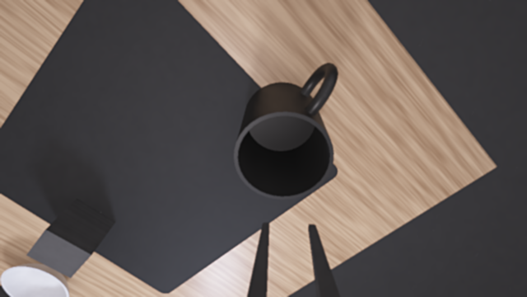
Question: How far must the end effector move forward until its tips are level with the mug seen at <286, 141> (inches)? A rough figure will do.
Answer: 6

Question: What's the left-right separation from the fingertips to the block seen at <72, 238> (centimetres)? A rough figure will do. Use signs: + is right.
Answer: -23

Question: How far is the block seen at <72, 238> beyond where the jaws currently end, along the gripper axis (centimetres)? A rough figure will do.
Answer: 10

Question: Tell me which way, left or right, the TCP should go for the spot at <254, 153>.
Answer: left

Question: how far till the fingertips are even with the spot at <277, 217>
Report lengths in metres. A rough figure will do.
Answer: 0.15

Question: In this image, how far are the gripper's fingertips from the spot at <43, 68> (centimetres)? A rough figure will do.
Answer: 29

